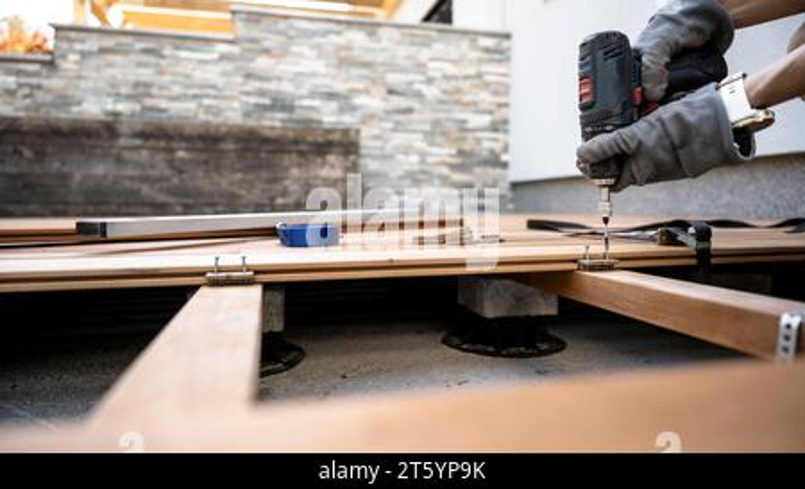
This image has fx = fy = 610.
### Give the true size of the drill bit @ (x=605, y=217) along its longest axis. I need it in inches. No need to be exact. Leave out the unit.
3

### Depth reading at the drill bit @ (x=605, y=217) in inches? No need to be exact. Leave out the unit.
28

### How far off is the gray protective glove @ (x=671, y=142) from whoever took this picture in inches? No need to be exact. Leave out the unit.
26

